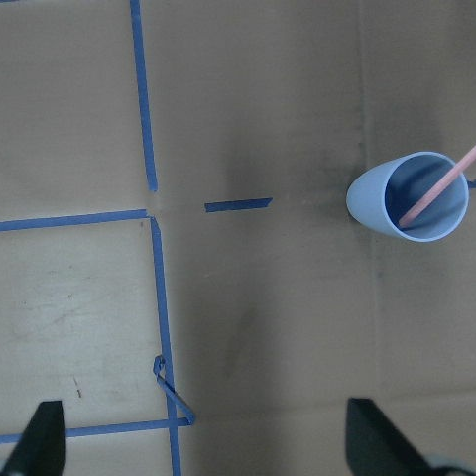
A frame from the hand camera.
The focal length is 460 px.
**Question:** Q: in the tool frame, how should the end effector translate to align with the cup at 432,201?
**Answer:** 23.6 centimeters right and 6.4 centimeters up, roughly.

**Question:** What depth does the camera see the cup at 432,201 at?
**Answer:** Depth: 43.7 centimeters.

